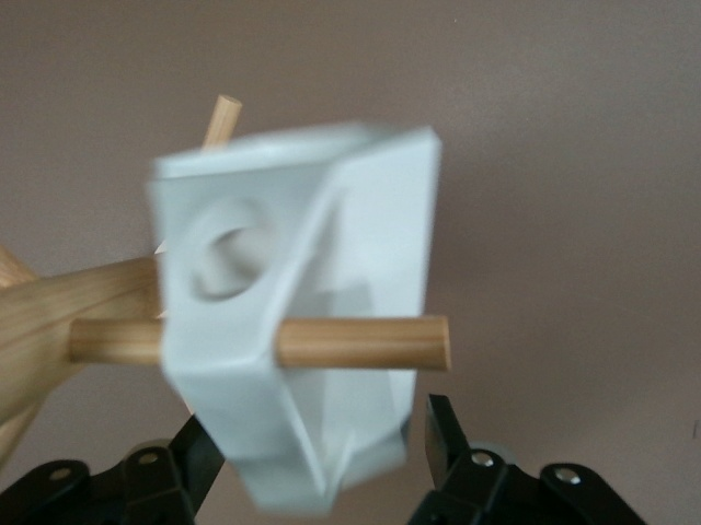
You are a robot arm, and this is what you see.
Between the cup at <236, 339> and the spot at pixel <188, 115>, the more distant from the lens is the spot at pixel <188, 115>.
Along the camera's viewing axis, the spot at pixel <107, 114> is 31.6 centimetres out.
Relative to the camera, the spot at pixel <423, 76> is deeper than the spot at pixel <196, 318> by 26.1 centimetres.
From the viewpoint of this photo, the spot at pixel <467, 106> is 35.9 centimetres away.
